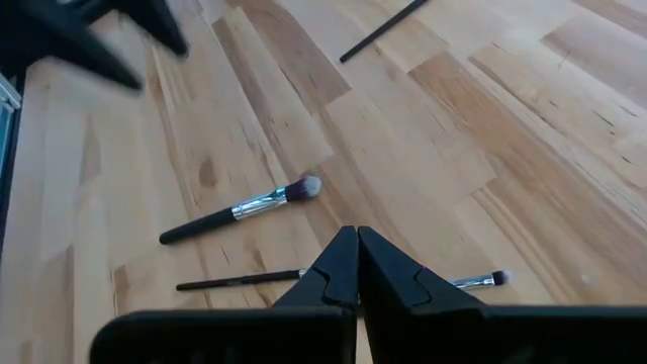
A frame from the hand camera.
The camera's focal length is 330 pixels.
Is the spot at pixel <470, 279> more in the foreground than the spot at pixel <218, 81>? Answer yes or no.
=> Yes
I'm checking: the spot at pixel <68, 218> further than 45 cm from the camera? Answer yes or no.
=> No
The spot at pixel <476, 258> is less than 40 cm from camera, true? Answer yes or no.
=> Yes
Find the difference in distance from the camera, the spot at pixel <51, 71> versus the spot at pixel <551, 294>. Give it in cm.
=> 33.4 cm
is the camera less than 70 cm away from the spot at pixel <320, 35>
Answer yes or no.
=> Yes
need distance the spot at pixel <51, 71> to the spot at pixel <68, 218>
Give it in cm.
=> 32.0 cm
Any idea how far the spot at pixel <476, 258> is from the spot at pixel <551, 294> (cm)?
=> 4.1 cm
